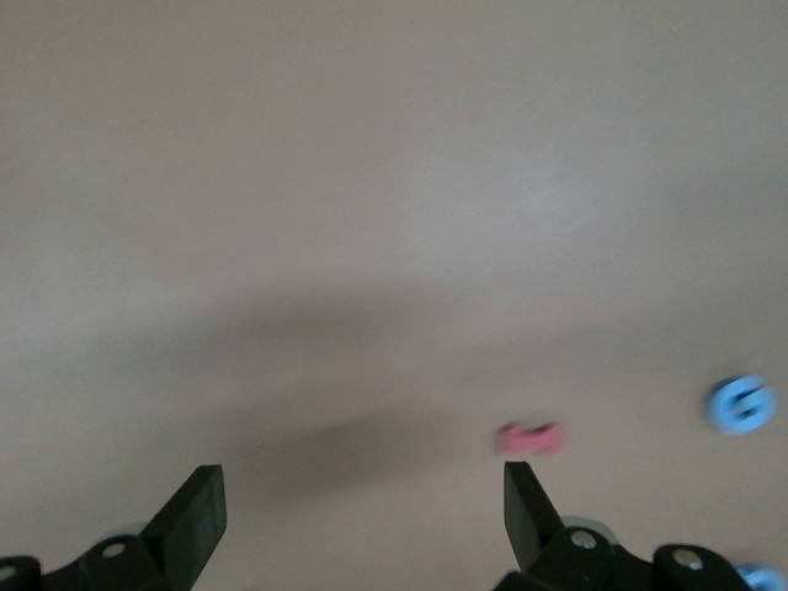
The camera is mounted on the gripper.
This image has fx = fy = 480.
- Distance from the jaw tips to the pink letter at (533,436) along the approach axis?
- 0.112 m
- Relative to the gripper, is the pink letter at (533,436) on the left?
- no
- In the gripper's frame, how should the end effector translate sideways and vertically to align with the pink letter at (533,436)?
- right 0.092 m, down 0.035 m
